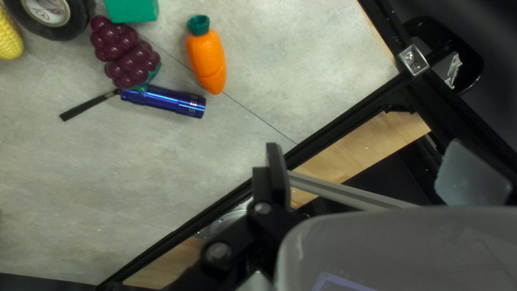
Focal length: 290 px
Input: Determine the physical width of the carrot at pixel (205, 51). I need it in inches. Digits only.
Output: 1.3
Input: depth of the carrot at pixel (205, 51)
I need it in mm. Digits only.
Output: 266
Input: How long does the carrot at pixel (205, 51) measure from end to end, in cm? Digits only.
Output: 7.8
